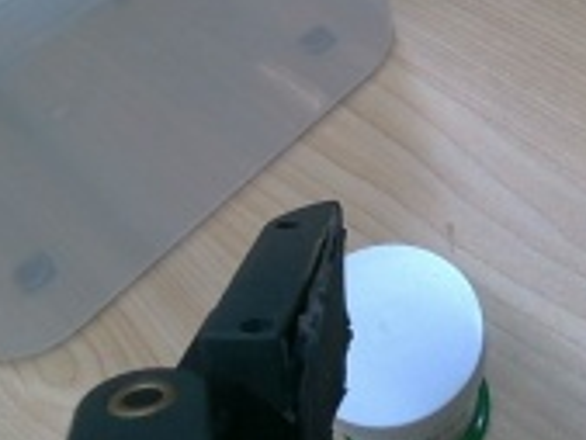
<question>How far is the jar located at column 410, row 362 away from the box located at column 36, row 12 in mm?</question>
<answer>approx 103mm</answer>
<question>How far is the point at column 95, row 372 away from the point at column 483, row 60 in mm?</question>
<answer>approx 156mm</answer>
<question>How far is the point at column 64, row 330 away from the point at column 143, row 265 in mm?</question>
<answer>approx 28mm</answer>
<question>How far is the point at column 133, row 247 away from the point at column 247, row 282 in mm?</question>
<answer>approx 150mm</answer>
<question>distance from camera to the point at column 247, row 282 in mm?</question>
<answer>About 86mm from the camera.</answer>
<question>The box located at column 36, row 12 and the point at column 483, row 60: which is further from the camera?</question>
<answer>I think the point at column 483, row 60.</answer>
<question>Check whether the distance from the camera to the jar located at column 410, row 362 exceeds 70mm. Write 1 for yes and 0 for no.</question>
<answer>1</answer>
